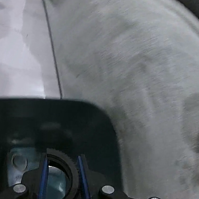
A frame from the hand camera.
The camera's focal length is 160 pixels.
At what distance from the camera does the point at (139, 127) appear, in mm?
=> ~192 mm
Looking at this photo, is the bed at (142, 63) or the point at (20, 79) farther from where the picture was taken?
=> the point at (20, 79)
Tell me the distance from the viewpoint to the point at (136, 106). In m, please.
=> ~0.197 m
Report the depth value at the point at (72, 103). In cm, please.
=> ~23.7 cm
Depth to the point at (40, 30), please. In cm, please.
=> ~68.3 cm
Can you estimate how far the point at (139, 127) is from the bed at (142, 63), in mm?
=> ~80 mm
